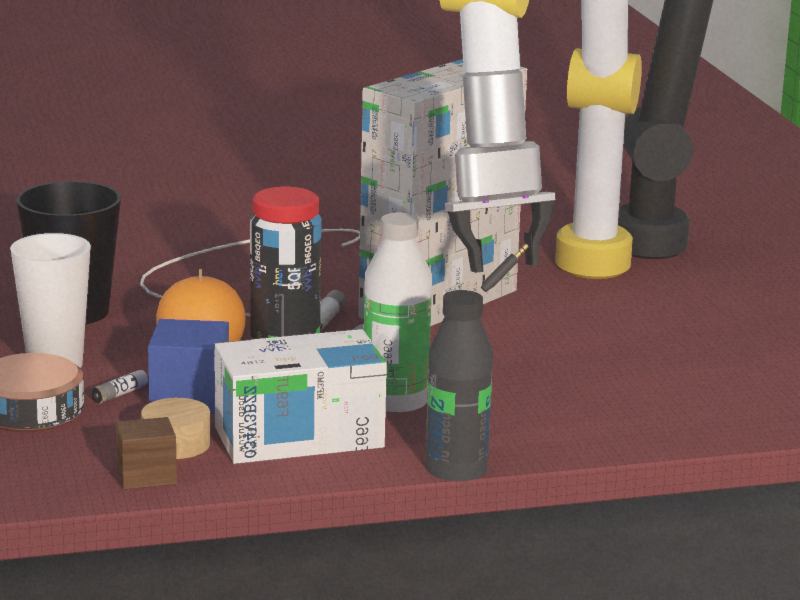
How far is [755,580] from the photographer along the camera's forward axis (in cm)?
302.2

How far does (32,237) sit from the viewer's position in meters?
1.790

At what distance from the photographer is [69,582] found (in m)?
2.968

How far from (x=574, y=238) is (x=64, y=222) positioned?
492 millimetres

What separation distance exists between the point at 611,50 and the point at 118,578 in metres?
1.346

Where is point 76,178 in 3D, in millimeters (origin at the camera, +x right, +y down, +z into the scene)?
(-342, -129, 2256)

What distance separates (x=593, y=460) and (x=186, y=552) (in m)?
1.483

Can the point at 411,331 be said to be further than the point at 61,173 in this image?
No

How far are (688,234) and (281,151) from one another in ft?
1.646

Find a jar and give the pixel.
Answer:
(285, 263)

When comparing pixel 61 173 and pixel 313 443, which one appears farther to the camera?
pixel 61 173

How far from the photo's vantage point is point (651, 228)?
6.766 feet

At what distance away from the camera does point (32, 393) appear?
5.490 ft

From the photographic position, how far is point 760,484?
1696 millimetres

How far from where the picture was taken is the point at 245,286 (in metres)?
1.984

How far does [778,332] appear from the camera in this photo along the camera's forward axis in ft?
6.280

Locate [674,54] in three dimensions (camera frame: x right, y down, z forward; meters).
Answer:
(0.259, -0.232, 2.014)
